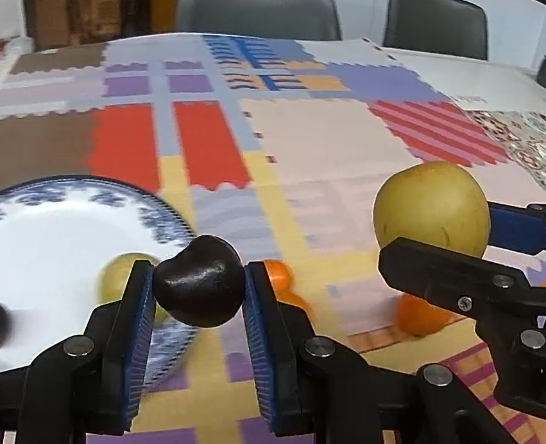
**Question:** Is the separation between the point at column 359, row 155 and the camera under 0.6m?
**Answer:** yes

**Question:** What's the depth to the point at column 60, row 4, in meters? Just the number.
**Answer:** 1.051

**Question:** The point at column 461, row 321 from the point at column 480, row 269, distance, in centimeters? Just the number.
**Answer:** 20.3

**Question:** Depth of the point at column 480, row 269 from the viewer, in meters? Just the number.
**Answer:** 0.116

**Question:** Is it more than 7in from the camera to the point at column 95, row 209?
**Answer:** yes

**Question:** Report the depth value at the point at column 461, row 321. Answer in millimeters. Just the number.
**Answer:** 288

